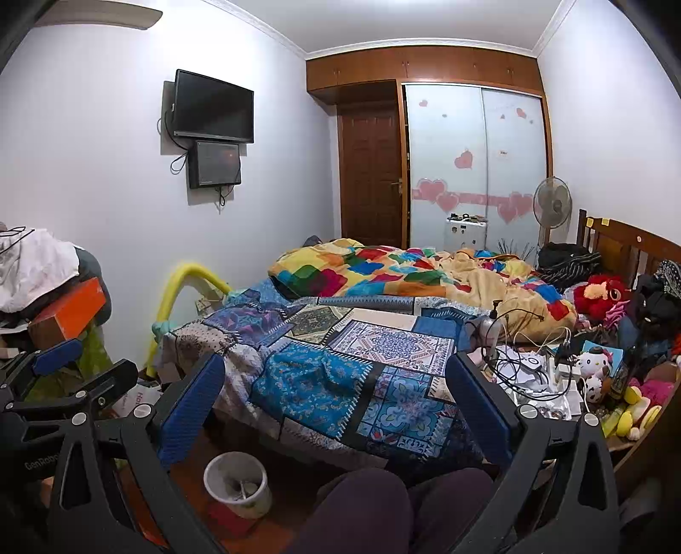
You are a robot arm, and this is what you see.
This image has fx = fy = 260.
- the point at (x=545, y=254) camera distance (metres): 1.22
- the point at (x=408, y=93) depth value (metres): 1.96
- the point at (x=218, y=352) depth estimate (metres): 0.61
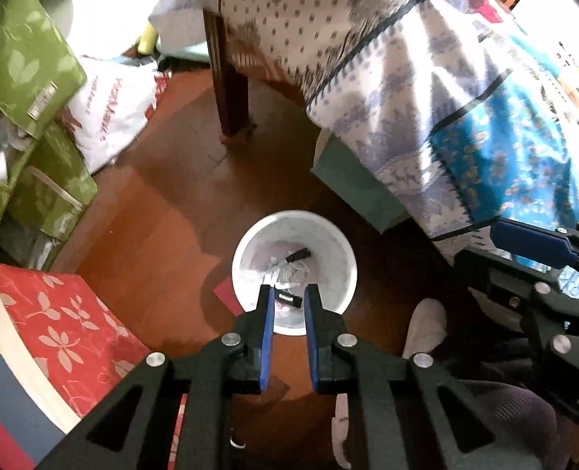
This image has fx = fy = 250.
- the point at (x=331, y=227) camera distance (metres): 0.37
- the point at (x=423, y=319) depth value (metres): 0.51
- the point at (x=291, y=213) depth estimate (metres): 0.36
